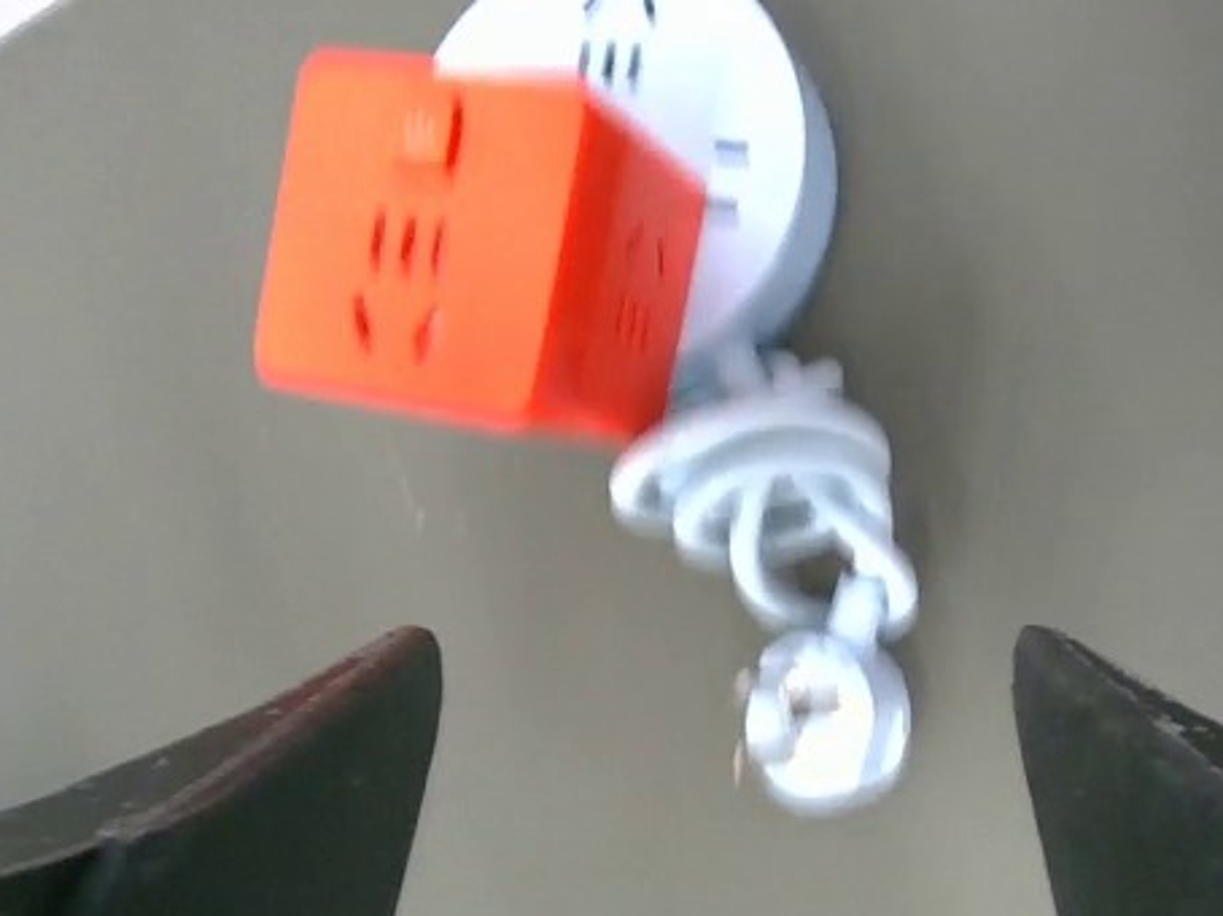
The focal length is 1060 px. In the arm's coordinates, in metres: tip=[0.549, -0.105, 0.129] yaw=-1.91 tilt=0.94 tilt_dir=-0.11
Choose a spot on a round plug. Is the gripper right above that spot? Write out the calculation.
Round plug: at (825, 717)
Going straight down, the gripper lands at: (844, 608)
Error right in the picture ≈ -0.004 m
Error up in the picture ≈ -0.025 m
Picture right, in the arm's axes = (cos(yaw), sin(yaw)) = (cos(-1.91), sin(-1.91)) = (-0.333, -0.943)
Picture up, in the arm's axes = (-sin(yaw), cos(yaw)) = (0.943, -0.333)
Move = error right × picture right + error up × picture up = -0.004 × (-0.333, -0.943) + (-0.025) × (0.943, -0.333) = (-0.022, 0.012) m
New position = tip + move = (0.549, -0.105) + (-0.022, 0.012) = (0.527, -0.093) m
Length of the move = √((-0.022)² + 0.012²) = 0.025 m
Lined up (within 0.02 m)? 0.025 ≥ 0.02, so no
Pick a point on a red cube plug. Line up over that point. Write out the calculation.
Red cube plug: at (470, 246)
Going straight down, the gripper lands at: (844, 608)
Error right in the picture ≈ -0.050 m
Error up in the picture ≈ 0.063 m
Picture right, in the arm's axes = (cos(yaw), sin(yaw)) = (cos(-1.91), sin(-1.91)) = (-0.333, -0.943)
Picture up, in the arm's axes = (-sin(yaw), cos(yaw)) = (0.943, -0.333)
Move = error right × picture right + error up × picture up = -0.050 × (-0.333, -0.943) + 0.063 × (0.943, -0.333) = (0.076, 0.026) m
New position = tip + move = (0.549, -0.105) + (0.076, 0.026) = (0.625, -0.079) m
Length of the move = √(0.076² + 0.026²) = 0.080 m
Lined up before moving (within 0.02 m)? 0.080 ≥ 0.02, so no
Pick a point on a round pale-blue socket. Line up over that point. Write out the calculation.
Round pale-blue socket: at (699, 79)
Going straight down, the gripper lands at: (844, 608)
Error right in the picture ≈ -0.028 m
Error up in the picture ≈ 0.111 m
Picture right, in the arm's axes = (cos(yaw), sin(yaw)) = (cos(-1.91), sin(-1.91)) = (-0.333, -0.943)
Picture up, in the arm's axes = (-sin(yaw), cos(yaw)) = (0.943, -0.333)
Move = error right × picture right + error up × picture up = -0.028 × (-0.333, -0.943) + 0.111 × (0.943, -0.333) = (0.114, -0.011) m
New position = tip + move = (0.549, -0.105) + (0.114, -0.011) = (0.663, -0.116) m
Length of the move = √(0.114² + (-0.011)²) = 0.115 m
Lined up before moving (within 0.02 m)? 0.115 ≥ 0.02, so no
